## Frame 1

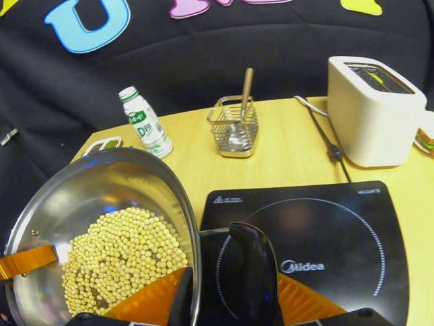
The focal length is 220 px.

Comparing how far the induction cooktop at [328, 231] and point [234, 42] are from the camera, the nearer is the induction cooktop at [328, 231].
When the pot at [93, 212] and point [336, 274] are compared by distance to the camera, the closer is point [336, 274].
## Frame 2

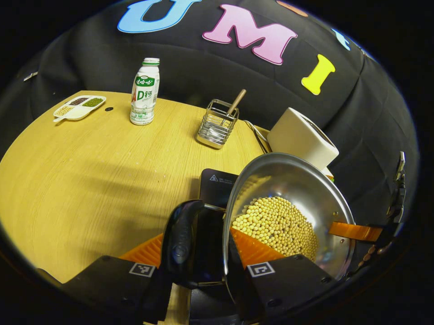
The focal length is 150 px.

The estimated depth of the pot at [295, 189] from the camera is 0.246 meters.
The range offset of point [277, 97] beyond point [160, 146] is 0.272 meters.
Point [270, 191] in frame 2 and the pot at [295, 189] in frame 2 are 0.060 meters apart.
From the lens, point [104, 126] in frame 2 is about 0.284 meters away.
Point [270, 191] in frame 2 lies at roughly 0.238 meters from the camera.
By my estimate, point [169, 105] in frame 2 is 0.476 meters from the camera.
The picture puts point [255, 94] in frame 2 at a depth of 0.570 meters.
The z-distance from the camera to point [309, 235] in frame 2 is 0.199 meters.
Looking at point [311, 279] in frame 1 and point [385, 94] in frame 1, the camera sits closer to point [311, 279] in frame 1.
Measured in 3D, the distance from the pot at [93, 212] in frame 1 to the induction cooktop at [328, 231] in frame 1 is 0.300 meters.
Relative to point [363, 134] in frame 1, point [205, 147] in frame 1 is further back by 0.233 meters.
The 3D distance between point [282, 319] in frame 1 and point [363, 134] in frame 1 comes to 0.331 meters.
